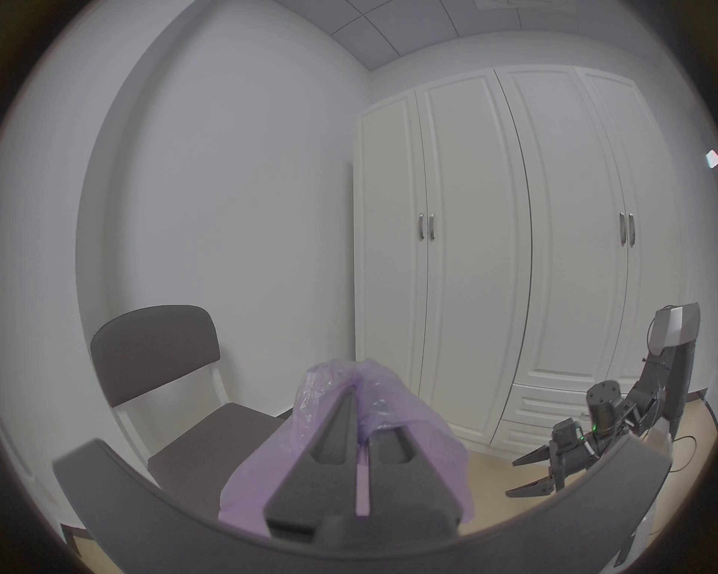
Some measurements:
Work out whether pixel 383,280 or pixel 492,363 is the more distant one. Probably pixel 383,280.
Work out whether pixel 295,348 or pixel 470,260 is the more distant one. Probably pixel 295,348.
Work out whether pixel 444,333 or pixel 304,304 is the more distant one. Probably pixel 304,304.
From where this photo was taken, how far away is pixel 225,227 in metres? Roughly 0.686 meters.
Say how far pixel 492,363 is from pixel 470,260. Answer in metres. approx 0.423 meters
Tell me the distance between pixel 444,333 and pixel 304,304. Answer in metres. approx 0.726 meters
